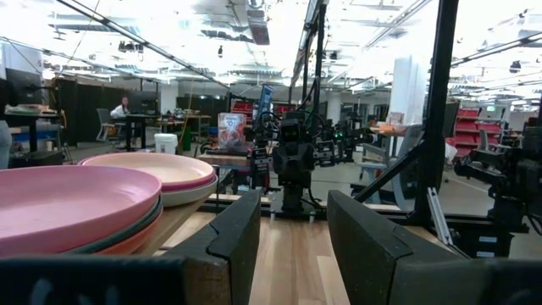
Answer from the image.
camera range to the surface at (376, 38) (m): 4.659
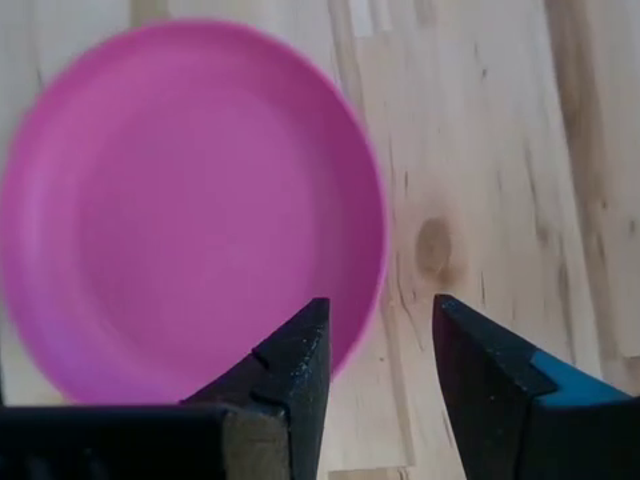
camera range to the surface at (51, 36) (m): 0.248
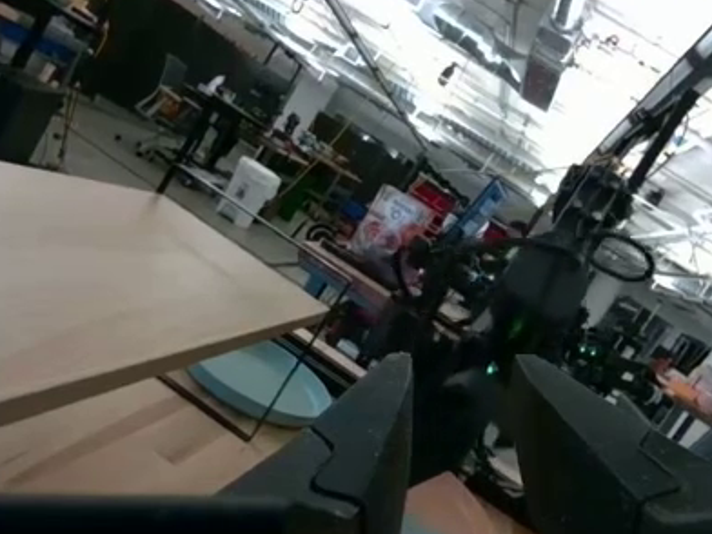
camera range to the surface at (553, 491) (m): 0.080
